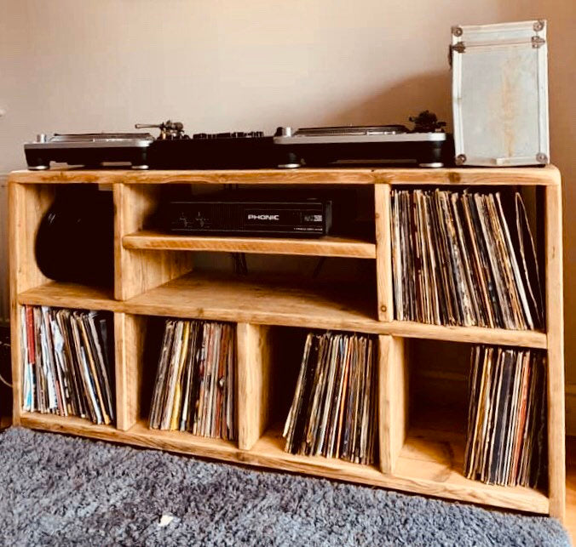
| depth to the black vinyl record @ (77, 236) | 292 cm. |
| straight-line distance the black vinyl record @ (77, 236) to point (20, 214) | 18 cm. |
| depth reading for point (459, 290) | 242 cm. |
